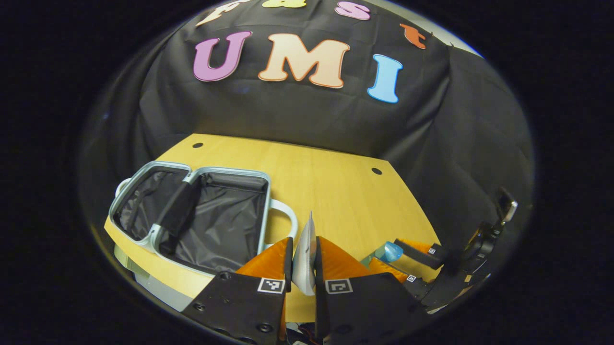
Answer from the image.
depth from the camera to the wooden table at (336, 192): 48.4 centimeters
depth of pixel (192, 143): 58.5 centimeters
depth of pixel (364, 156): 77.1 centimeters
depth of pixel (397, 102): 55.1 centimeters
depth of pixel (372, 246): 32.7 centimeters
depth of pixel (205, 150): 55.6 centimeters
